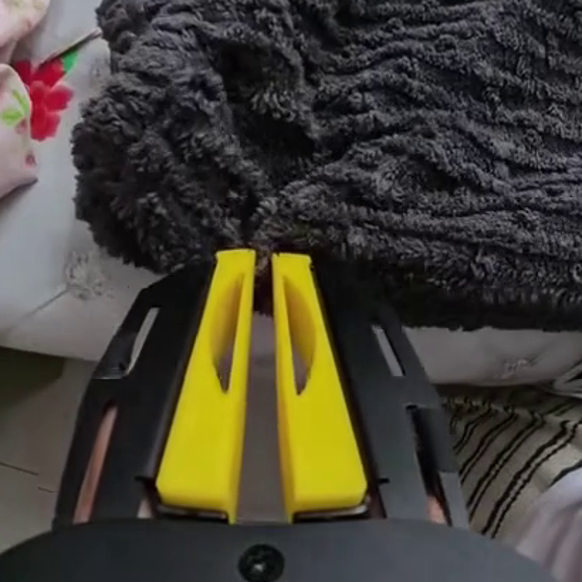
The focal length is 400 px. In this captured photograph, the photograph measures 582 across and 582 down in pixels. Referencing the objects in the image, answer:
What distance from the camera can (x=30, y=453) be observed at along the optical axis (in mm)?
1127

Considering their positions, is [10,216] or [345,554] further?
[10,216]

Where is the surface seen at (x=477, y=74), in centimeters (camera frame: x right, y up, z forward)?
(12.4, 13.8, 22.1)

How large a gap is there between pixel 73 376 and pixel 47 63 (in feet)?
3.591

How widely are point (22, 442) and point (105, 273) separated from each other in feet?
4.213

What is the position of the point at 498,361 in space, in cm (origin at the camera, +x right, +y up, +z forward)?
(16.2, -5.7, 28.8)

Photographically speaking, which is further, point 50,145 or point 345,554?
point 50,145

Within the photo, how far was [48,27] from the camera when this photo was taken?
0.256 meters

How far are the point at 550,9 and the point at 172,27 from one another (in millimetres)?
280

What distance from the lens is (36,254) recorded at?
254mm

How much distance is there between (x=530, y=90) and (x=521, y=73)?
0.014 metres

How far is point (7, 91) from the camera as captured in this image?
0.217m

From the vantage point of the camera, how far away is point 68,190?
0.254 metres

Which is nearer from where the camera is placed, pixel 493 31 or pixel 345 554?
pixel 345 554

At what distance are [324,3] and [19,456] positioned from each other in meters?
1.522

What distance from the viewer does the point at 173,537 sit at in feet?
0.171

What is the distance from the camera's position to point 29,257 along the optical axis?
0.832 feet

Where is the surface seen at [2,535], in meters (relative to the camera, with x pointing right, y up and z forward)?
(-1.062, -0.954, 1.108)

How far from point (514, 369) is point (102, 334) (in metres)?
0.316

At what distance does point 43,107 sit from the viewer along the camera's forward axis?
257mm

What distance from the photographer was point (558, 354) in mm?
283
